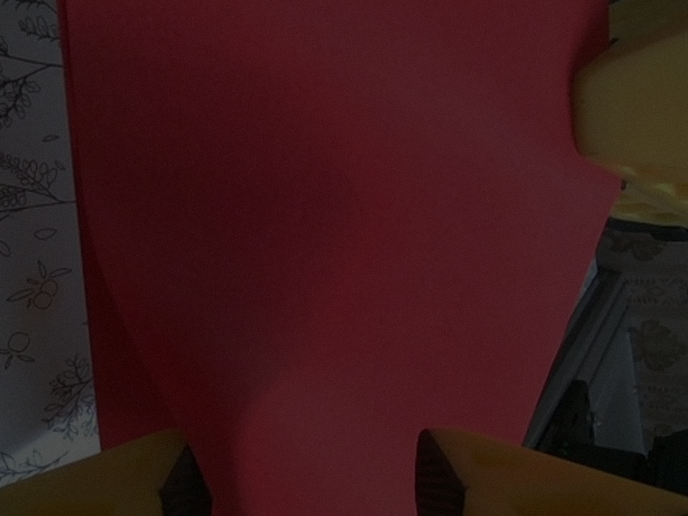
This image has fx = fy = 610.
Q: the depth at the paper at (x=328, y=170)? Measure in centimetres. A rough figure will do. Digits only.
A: 8
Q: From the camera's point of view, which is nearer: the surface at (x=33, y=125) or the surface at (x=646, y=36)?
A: surface at (x=646, y=36)
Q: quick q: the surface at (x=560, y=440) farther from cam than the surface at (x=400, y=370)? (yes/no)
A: Yes.
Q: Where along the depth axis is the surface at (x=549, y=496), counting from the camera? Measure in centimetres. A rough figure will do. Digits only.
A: 7
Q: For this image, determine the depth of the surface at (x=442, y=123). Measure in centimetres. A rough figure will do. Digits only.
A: 9
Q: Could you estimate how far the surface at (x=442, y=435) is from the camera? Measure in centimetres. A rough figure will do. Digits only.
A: 9
